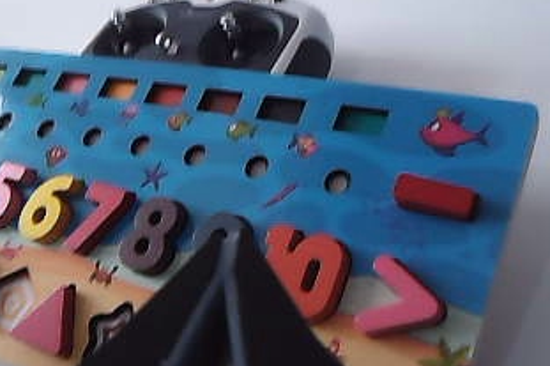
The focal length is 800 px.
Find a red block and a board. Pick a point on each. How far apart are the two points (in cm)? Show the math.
Red block: pixel (421, 195), depth ≈ 34.1 cm
Board: pixel (22, 195), depth ≈ 42.6 cm
Gap across the image ≈ 19.7 cm
Depth gap = 42.6 - 34.1 = 8.5 cm
Total distance = √(gap across the image² + depth gap²) = √(19.7² + 8.5²) = 21.5 cm
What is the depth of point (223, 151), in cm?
40.0
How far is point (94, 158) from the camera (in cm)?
42.4
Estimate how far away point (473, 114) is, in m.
0.367
